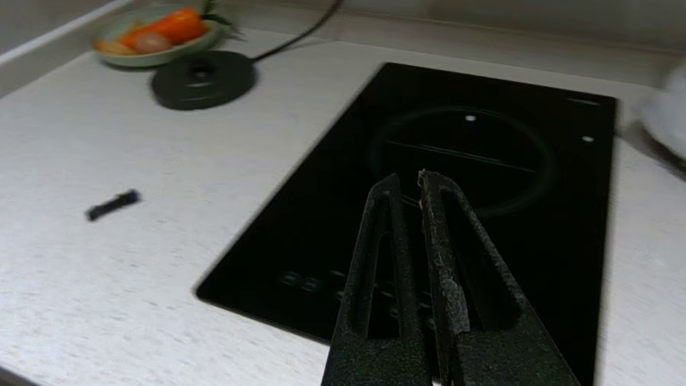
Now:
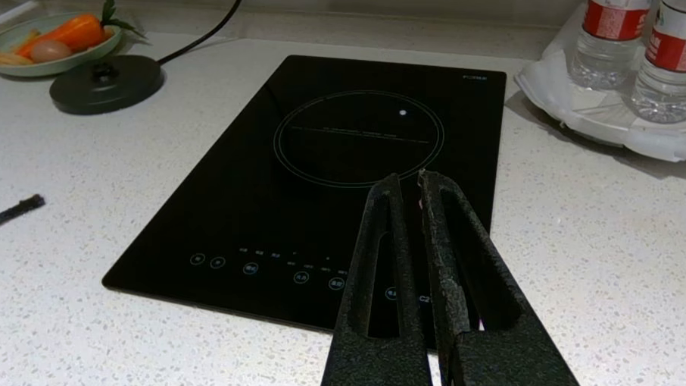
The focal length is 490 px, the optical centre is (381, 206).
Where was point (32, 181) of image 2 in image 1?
[129, 175]
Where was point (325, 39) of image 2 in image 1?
[422, 47]
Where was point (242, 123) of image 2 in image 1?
[336, 132]
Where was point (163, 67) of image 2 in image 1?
[256, 65]
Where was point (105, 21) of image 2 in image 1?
[204, 16]
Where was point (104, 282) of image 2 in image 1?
[195, 292]
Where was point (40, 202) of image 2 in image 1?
[135, 197]
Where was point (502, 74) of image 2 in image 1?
[614, 100]
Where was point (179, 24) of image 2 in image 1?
[275, 22]
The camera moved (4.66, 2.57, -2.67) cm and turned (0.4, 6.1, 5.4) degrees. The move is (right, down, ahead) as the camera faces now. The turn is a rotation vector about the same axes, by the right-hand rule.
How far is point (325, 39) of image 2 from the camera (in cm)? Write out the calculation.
In image 1: (422, 47)
Lens distortion: small
Without the rotation = (422, 47) rotated by (-0.4, -6.1, -5.4) degrees = (355, 50)
Shift in x = 355 - 325 = 30 px
Pixels from centre = 355 - 381 = -26 px
Depth = (focal length × move right - pixels from centre × move ahead) / shift = (490 × 4.66 - (-26) × (-2.67)) / 30 = (2283.4 - 69.42) / 30 = 2213.98 / 30 = 73.8 cm
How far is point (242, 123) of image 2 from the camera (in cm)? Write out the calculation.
In image 1: (336, 132)
Lens distortion: small
Without the rotation = (336, 132) rotated by (-0.4, -6.1, -5.4) degrees = (276, 141)
Shift in x = 276 - 242 = 34 px
Pixels from centre = 276 - 381 = -105 px
Depth = (focal length × move right - pixels from centre × move ahead) / shift = (490 × 4.66 - (-105) × (-2.67)) / 34 = (2283.4 - 280.35) / 34 = 2003.05 / 34 = 58.9 cm
